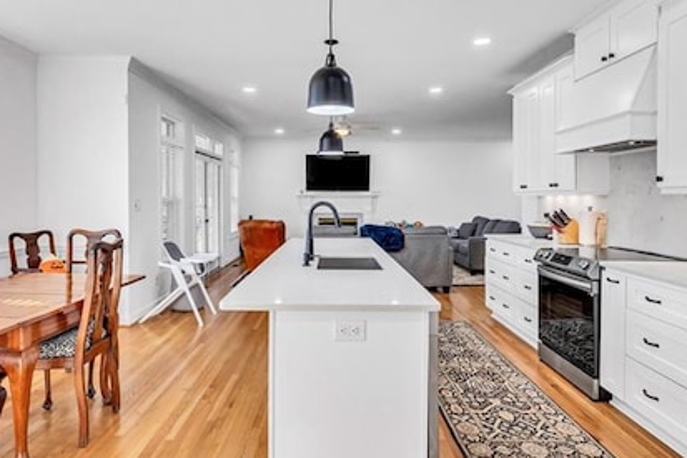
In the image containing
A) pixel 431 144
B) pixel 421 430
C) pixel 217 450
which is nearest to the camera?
pixel 421 430

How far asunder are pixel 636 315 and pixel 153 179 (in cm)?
464

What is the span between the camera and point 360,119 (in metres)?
8.17

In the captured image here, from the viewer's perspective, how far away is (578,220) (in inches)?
170

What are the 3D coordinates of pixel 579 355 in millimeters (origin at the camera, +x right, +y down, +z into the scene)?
(1585, 839, 3218)

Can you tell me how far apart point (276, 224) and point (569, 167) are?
13.9 ft

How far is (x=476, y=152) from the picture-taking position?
10337 mm

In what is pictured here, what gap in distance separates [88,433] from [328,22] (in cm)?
314

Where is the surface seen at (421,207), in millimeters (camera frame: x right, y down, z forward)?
(1728, -504, 10412)

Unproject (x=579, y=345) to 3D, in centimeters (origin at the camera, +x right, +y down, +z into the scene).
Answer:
(158, 77, 320)

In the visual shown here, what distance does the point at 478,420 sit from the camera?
280 cm

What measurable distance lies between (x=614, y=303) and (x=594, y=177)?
1.48m

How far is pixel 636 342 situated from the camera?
269 centimetres

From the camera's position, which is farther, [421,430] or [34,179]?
[34,179]

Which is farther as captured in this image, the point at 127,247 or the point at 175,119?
the point at 175,119

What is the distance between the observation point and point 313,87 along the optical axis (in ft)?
8.72

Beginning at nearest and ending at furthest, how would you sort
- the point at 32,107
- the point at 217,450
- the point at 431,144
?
the point at 217,450
the point at 32,107
the point at 431,144

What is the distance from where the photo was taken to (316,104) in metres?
2.64

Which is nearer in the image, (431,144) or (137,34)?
(137,34)

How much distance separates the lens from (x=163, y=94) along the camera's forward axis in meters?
5.44

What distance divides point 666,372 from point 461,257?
593cm

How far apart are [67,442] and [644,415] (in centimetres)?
314

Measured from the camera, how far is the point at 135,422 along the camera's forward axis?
2.79m
